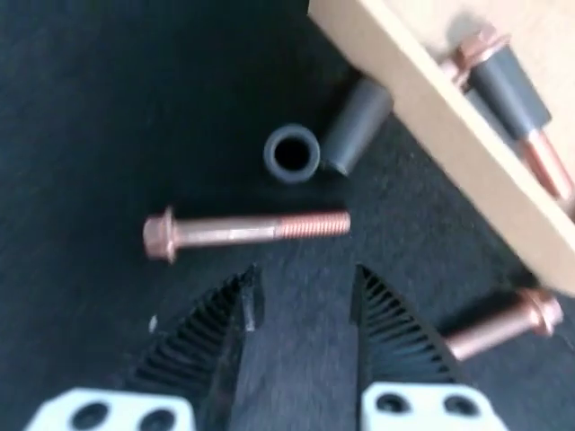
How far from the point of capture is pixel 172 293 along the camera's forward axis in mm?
164

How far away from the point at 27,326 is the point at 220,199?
8.8cm

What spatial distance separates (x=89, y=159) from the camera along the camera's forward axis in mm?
160

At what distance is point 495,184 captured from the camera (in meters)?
0.144

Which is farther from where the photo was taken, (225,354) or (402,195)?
(402,195)

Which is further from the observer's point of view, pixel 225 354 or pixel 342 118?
pixel 342 118

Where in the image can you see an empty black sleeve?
(292, 153)

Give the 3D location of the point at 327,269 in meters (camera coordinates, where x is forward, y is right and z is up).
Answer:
(0.172, 0.019, -0.026)

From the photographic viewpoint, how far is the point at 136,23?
6.28 inches

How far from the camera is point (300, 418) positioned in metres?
0.170

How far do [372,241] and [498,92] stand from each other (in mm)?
76

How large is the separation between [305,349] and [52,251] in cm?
10.8

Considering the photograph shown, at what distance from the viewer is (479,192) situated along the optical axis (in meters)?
0.162

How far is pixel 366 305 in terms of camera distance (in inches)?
4.37

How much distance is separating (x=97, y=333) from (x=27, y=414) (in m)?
0.040

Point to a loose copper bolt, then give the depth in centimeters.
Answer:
[243,230], 15.6 centimeters

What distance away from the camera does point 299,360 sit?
170mm

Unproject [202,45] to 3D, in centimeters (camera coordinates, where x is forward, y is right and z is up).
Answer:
(16.4, -3.2, 6.6)
